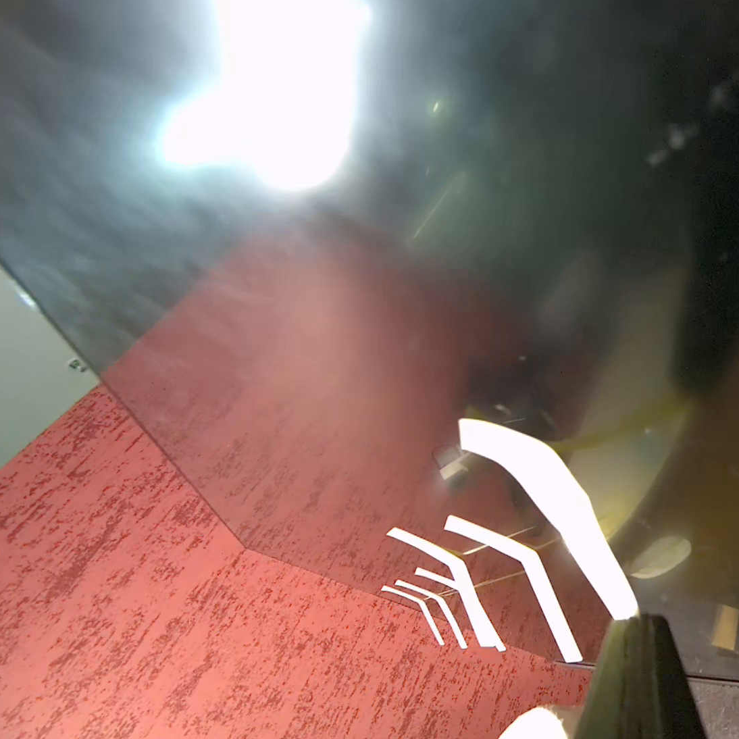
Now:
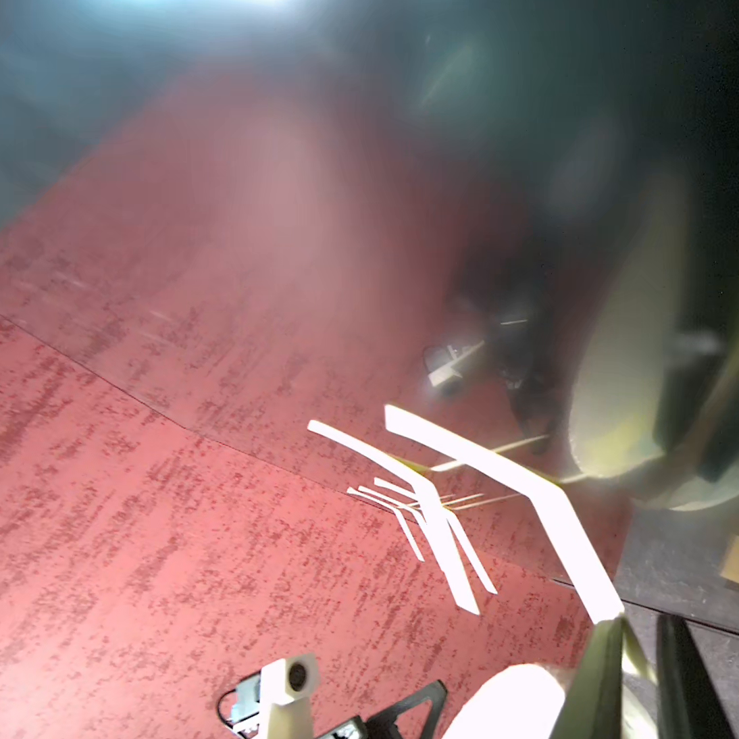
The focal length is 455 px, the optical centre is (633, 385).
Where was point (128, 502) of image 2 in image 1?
[171, 625]
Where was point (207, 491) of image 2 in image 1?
[240, 608]
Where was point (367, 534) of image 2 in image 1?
[384, 638]
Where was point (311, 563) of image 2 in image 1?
[332, 671]
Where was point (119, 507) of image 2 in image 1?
[163, 630]
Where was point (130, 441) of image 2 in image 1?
[176, 566]
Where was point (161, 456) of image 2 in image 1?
[202, 578]
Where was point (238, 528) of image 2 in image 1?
[266, 642]
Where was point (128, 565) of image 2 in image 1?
[167, 685]
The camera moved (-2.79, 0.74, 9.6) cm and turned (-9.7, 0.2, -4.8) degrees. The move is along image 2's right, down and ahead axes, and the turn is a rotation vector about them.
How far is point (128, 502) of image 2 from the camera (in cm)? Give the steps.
In image 1: (171, 625)
Lens distortion: small, but non-square pixels can throw off triangulation
Depth ≈ 57.8 cm
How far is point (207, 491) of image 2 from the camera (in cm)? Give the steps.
In image 1: (240, 608)
Lens distortion: small, but non-square pixels can throw off triangulation
Depth ≈ 61.8 cm
